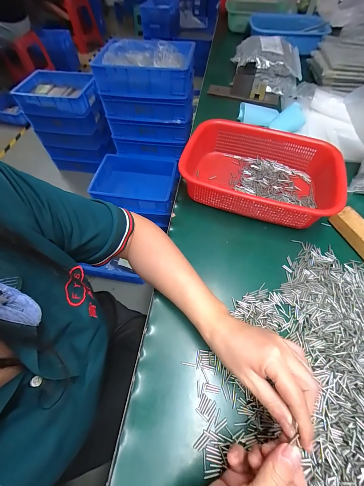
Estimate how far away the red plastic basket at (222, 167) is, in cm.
42.7
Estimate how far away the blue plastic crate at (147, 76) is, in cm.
95.4
